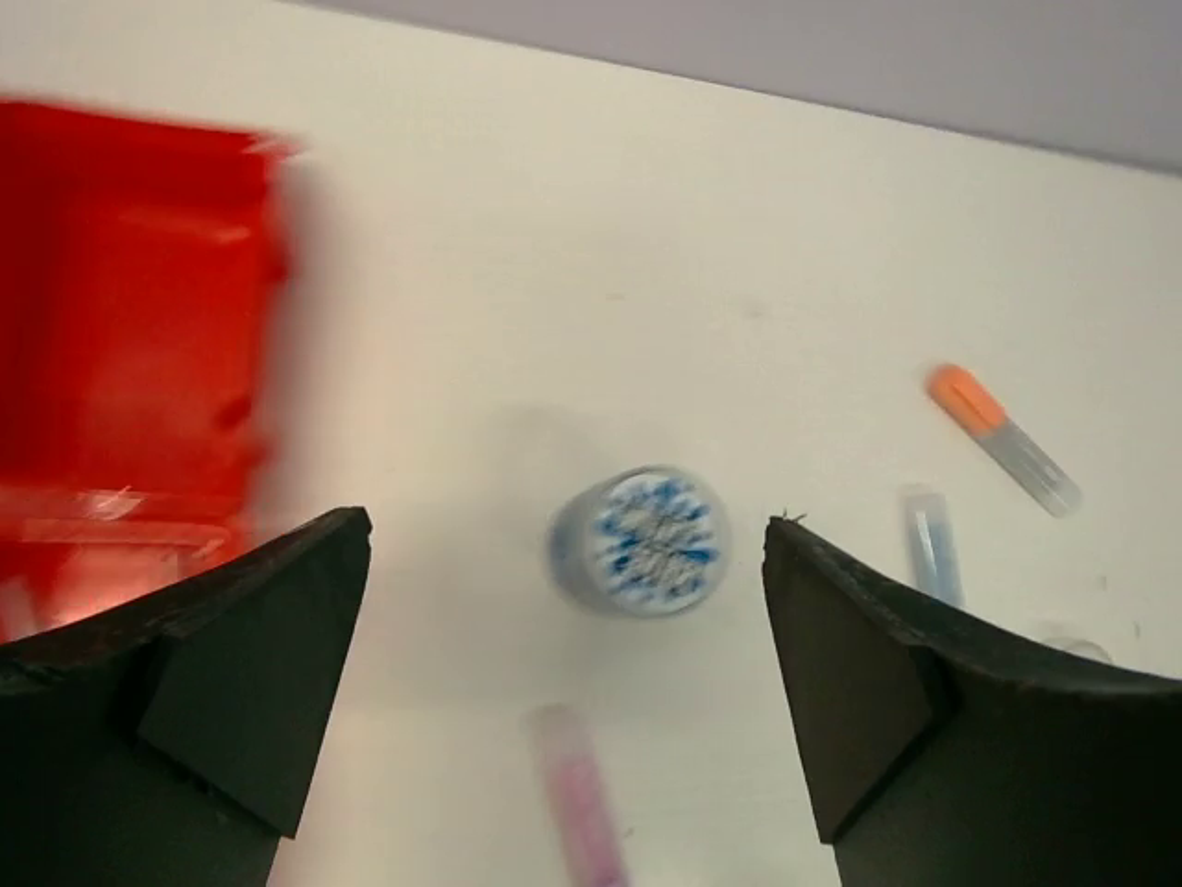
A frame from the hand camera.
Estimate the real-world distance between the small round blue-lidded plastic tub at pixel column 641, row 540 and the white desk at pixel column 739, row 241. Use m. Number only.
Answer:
0.206
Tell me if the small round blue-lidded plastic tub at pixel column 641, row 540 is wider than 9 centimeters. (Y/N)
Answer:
N
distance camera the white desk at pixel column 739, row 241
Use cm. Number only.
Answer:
41.3
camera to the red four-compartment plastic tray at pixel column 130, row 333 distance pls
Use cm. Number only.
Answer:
32.1
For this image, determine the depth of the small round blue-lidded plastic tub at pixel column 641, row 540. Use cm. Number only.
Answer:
29.4
